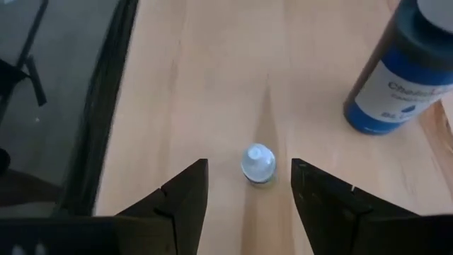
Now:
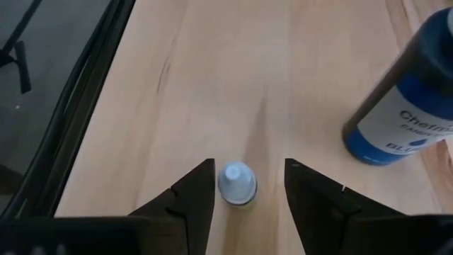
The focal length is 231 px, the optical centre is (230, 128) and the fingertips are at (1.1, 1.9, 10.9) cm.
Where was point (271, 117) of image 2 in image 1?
[276, 103]
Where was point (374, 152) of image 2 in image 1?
[373, 123]
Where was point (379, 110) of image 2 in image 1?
[371, 84]
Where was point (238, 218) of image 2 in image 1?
[258, 196]
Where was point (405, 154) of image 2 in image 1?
[401, 121]
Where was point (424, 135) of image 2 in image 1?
[412, 102]
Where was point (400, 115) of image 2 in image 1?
[389, 86]
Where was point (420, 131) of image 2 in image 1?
[408, 98]
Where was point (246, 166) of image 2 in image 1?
[264, 147]
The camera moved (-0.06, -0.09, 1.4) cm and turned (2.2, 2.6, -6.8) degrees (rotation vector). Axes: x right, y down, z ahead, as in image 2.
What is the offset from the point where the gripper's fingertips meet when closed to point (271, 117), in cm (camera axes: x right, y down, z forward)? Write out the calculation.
In image 1: (276, 103)
Lens distortion: small
Corrected for the turn = (276, 103) rotated by (-2.2, -2.6, 6.8) degrees = (267, 117)
Parallax in x = 267 - 271 = -4 px, too small to triangulate
Depth ≈ 15.1 cm
Right of the camera = (x - centre x) · depth / focal length = (271 - 230) · 15.1 / 231 = 2.7 cm
Down from the camera = (y - centre y) · depth / focal length = (117 - 128) · 15.1 / 231 = -0.7 cm
From the fingertips = (right, down, depth) - fingertips = (2.7, -0.7, 15.1) - (1.1, 1.9, 10.9) = (1.6, -2.6, 4.2) cm
If I closed now, would that point be between the fingertips? no
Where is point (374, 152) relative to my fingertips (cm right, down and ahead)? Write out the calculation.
In image 1: (373, 123)
Lens distortion: small
Corrected for the turn = (373, 123) rotated by (-2.2, -2.6, 6.8) degrees = (358, 148)
Parallax in x = 358 - 374 = -16 px
Pixels from centre = 358 - 230 = 128 px
Depth = (focal length · move right - pixels from centre · move ahead) / parallax = (231 · (-0.06) - 128 · 1.4) / (-16) = (-13.86 - 179.2) / (-16) = -193.06 / (-16) = 12.1 cm
Right of the camera = (x - centre x) · depth / focal length = (374 - 230) · 12.1 / 231 = 7.5 cm
Down from the camera = (y - centre y) · depth / focal length = (152 - 128) · 12.1 / 231 = 1.3 cm
From the fingertips = (right, down, depth) - fingertips = (7.5, 1.3, 12.1) - (1.1, 1.9, 10.9) = (6.4, -0.6, 1.2) cm
If I closed now, would that point be between the fingertips? no
